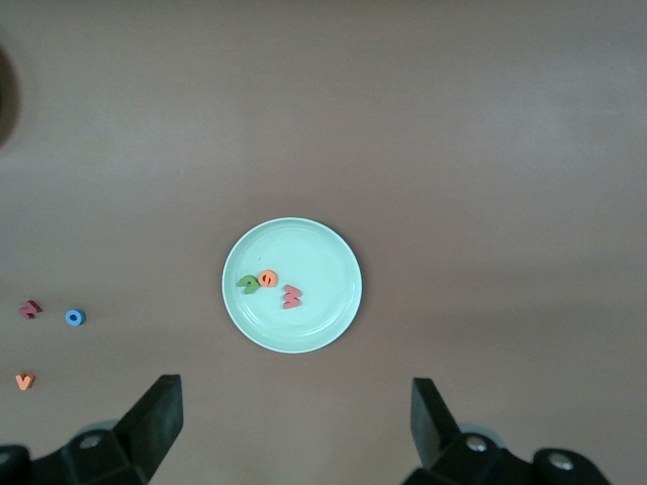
How far does the hand need to go straight ahead to be even with the green plate at (x=324, y=254)? No need to be exact. 405 millimeters
how much left or right till im lined up with the green plate at (x=324, y=254)
No need to be exact. 12 millimeters to the right
